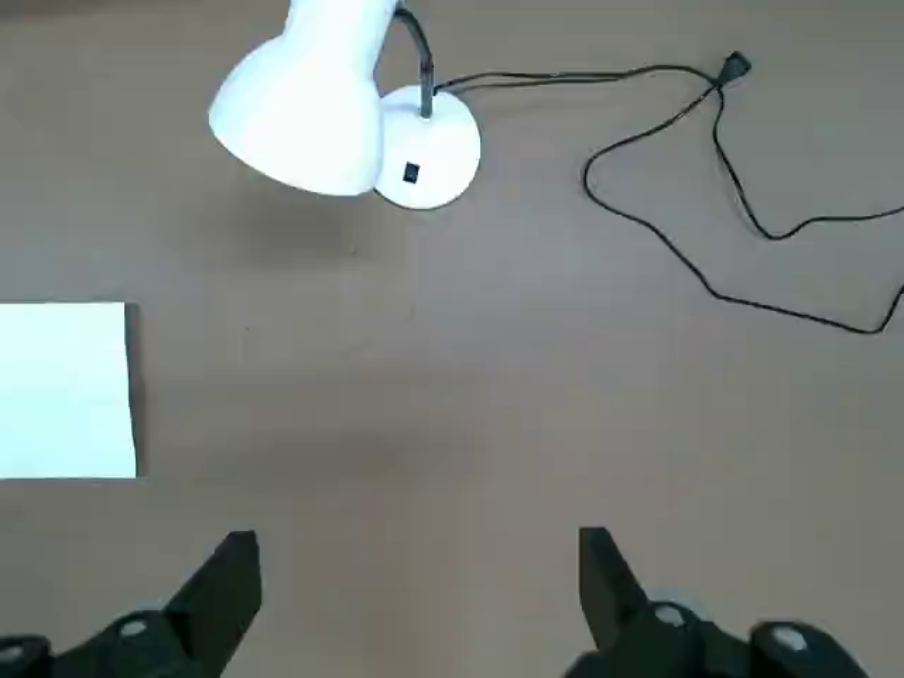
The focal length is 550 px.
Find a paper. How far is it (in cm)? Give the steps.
Pixel: (64, 363)
Opposite edges: (68, 304), (68, 476)
Span in pixels = 476 − 304 = 172 px
Actual span ≈ 20.8 cm
Depth = focal length × actual span / span in pixels = 550 × 20.8 / 172 = 66.5 cm
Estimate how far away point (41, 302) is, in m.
0.645
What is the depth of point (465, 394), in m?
0.662
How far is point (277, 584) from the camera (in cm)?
67.4
